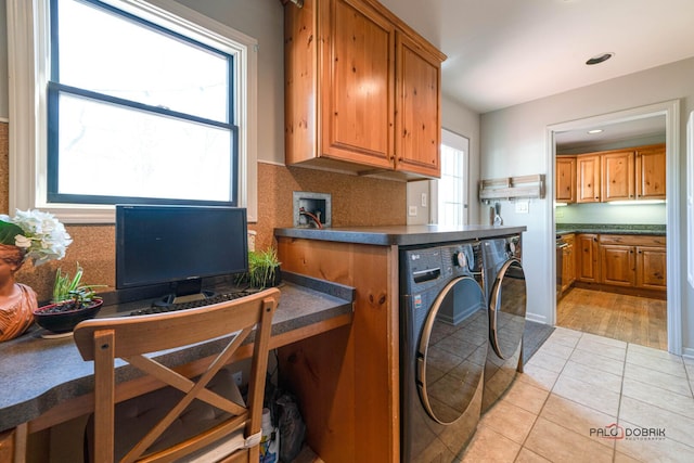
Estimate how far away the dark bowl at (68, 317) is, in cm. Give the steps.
Endpoints: (33, 316), (102, 307)
Physical size ≈ 20.6 cm
Apparent size = √((102 - 33)² + (316 - 307)²) = 70 px
Focal length ≈ 280 px
Distance = focal length · physical size / apparent size = 280 · 20.6 / 70 = 82.4 cm
